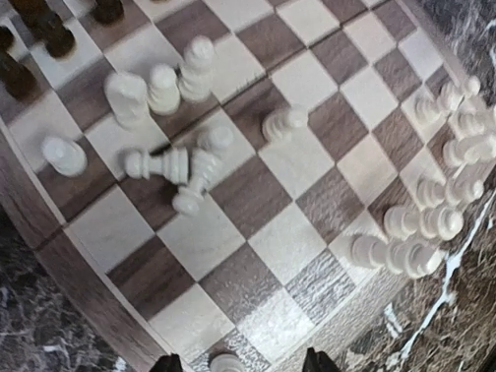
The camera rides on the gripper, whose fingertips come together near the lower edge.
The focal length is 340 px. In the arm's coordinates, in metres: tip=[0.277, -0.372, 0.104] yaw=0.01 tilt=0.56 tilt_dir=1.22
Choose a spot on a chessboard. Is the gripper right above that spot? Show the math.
Chessboard: pixel (251, 278)
Spot straight below the gripper: (214, 318)
Gap right in the image ≈ 0.018 m
Gap up in the image ≈ 0.019 m
Image right, in the arm's axes = (cos(yaw), sin(yaw)) = (cos(0.01), sin(0.01)) = (1.000, 0.010)
Image up, in the arm's axes = (-sin(yaw), cos(yaw)) = (-0.010, 1.000)
Move = gap right × image right + gap up × image up = 0.018 × (1.000, 0.010) + 0.019 × (-0.010, 1.000) = (0.018, 0.019) m
Goal = tip + move = (0.277, -0.372) + (0.018, 0.019) = (0.295, -0.353) m
Length of the move = √(0.018² + 0.019²) = 0.026 m
Lined up (within 0.02 m)? 0.026 ≥ 0.02, so no
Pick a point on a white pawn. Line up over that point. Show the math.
White pawn: pixel (163, 95)
Spot straight below the gripper: (214, 318)
Gap right in the image ≈ -0.023 m
Gap up in the image ≈ 0.099 m
Image right, in the arm's axes = (cos(yaw), sin(yaw)) = (cos(0.01), sin(0.01)) = (1.000, 0.010)
Image up, in the arm's axes = (-sin(yaw), cos(yaw)) = (-0.010, 1.000)
Move = gap right × image right + gap up × image up = -0.023 × (1.000, 0.010) + 0.099 × (-0.010, 1.000) = (-0.024, 0.099) m
Goal = tip + move = (0.277, -0.372) + (-0.024, 0.099) = (0.253, -0.273) m
Length of the move = √((-0.024)² + 0.099²) = 0.102 m
Lined up to begin with (within 0.02 m)? 0.102 ≥ 0.02, so no
